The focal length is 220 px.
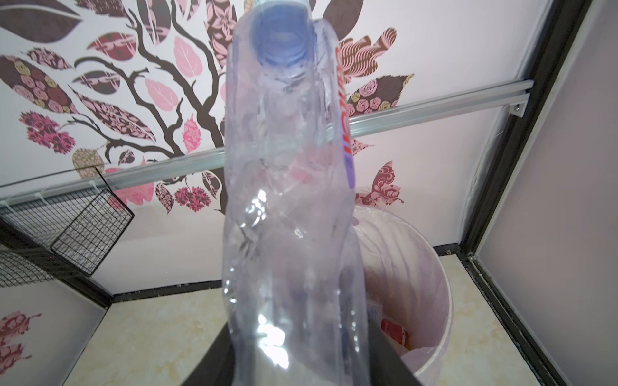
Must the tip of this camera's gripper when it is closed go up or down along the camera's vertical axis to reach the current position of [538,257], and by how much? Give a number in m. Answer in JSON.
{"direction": "down", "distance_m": 0.093}

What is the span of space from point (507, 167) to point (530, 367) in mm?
377

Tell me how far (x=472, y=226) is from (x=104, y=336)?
110.0cm

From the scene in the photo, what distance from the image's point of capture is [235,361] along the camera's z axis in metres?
0.068

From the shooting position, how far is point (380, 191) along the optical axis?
1.848 ft

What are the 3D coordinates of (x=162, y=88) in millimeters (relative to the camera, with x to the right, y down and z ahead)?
(-246, -159, 389)

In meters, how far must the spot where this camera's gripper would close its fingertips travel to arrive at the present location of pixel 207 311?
0.684

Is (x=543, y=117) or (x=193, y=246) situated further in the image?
(x=193, y=246)

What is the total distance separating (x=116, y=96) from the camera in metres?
0.394

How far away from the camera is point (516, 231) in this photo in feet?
1.605

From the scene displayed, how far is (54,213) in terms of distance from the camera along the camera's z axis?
508 mm

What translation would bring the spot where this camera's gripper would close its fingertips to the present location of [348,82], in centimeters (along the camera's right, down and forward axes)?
(8.9, -22.2, 30.1)

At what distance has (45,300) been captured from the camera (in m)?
0.620

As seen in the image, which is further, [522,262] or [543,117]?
[522,262]

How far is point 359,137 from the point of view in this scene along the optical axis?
1.534ft

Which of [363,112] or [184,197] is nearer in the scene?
[363,112]

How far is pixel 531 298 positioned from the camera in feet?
1.568

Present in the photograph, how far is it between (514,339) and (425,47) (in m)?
0.599

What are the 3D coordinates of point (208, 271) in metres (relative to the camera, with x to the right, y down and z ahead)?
(-0.303, 0.273, 0.719)

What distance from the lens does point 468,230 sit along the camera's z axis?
24.12 inches

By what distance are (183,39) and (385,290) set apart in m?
0.601

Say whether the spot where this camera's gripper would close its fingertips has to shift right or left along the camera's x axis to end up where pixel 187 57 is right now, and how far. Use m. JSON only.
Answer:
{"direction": "left", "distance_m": 0.186}

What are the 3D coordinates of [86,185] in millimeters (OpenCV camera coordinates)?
(-451, 5, 458)

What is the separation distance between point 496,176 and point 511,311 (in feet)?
1.038

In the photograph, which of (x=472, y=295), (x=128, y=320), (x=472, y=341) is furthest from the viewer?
(x=128, y=320)

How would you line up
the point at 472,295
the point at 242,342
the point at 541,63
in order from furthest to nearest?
the point at 472,295
the point at 541,63
the point at 242,342

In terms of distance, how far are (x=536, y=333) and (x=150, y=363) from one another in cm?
92.9
